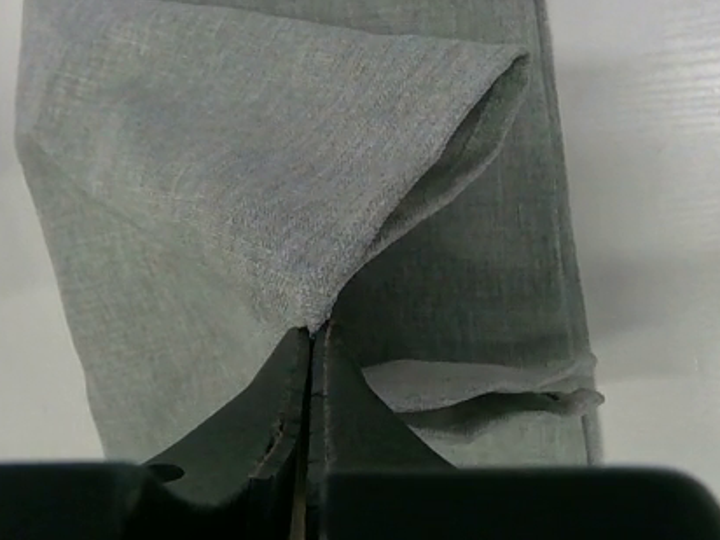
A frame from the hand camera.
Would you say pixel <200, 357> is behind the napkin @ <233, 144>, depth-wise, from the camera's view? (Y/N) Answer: Y
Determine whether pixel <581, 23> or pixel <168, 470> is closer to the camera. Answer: pixel <168, 470>
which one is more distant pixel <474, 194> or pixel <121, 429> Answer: pixel <121, 429>
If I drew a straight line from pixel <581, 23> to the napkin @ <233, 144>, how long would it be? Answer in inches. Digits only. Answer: 5.2
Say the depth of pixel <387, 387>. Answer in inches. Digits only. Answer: 10.4
